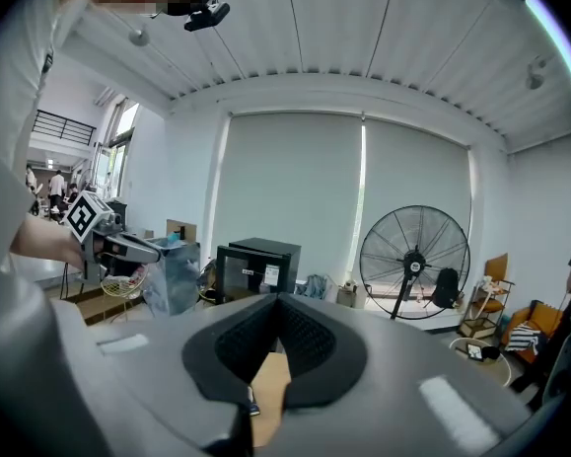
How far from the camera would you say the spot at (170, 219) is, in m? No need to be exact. 1.7
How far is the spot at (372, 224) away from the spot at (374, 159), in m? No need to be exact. 0.7
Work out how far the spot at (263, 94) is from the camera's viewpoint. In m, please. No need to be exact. 1.4
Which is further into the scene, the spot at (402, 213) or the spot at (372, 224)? spot at (372, 224)
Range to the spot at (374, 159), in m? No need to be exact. 1.5
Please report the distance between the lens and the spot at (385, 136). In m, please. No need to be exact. 1.4
